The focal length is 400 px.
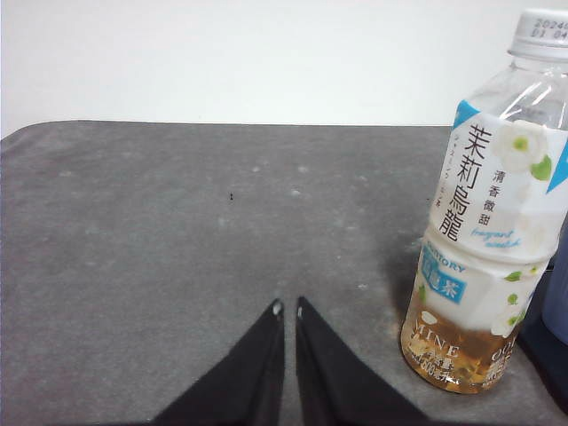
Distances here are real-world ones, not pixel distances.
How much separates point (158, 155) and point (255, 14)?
0.885ft

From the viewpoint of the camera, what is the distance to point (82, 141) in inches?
24.25

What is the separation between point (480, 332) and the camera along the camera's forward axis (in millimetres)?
225

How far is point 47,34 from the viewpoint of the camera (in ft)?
2.07

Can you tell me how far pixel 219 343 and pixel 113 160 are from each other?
0.37m

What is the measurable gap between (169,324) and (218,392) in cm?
24.0

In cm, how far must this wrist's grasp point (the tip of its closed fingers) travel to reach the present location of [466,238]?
12.1

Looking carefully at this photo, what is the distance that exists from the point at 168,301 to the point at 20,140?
0.47 m

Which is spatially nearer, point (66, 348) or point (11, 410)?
point (11, 410)

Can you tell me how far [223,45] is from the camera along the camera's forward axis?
65.1 cm

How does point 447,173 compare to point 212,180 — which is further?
point 212,180

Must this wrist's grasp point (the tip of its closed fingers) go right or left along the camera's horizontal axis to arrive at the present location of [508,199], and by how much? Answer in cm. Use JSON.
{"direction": "right", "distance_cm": 9.9}

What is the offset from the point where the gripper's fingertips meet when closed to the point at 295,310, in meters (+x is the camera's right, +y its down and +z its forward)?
(0.003, 0.046, 0.190)

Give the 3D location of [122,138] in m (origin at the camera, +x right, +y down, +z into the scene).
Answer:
(-0.263, -0.118, 0.633)

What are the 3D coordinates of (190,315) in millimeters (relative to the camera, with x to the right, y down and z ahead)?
(-76, 77, 306)

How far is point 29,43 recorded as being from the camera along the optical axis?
0.64 metres

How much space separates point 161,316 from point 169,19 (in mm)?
506

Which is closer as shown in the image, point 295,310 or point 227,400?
point 227,400

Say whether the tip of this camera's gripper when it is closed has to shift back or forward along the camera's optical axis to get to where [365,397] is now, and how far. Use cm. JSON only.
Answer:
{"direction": "back", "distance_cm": 5.2}

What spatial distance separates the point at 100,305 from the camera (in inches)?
12.29

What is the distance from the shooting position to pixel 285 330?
29.5cm

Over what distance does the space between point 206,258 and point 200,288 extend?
0.138 feet

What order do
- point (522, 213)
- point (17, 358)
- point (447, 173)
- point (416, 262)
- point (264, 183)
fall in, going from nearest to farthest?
point (522, 213)
point (447, 173)
point (17, 358)
point (416, 262)
point (264, 183)

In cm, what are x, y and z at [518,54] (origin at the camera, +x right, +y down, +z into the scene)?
(10.3, -7.2, 18.3)

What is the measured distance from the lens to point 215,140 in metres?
0.64

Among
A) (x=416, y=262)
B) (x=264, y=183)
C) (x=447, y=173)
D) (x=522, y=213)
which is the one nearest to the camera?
(x=522, y=213)

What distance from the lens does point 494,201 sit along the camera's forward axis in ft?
0.62
